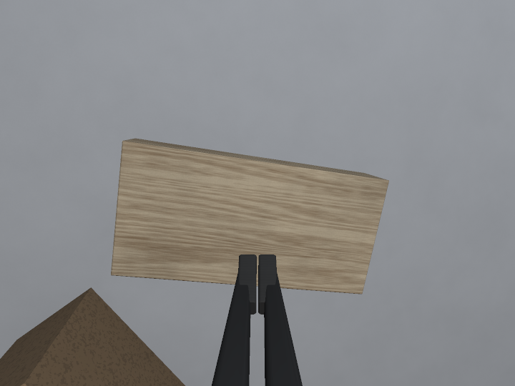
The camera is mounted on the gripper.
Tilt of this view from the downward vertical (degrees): 15
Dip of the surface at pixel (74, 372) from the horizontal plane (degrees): 90
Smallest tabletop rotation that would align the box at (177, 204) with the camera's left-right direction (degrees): 9
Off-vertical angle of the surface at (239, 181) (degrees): 90
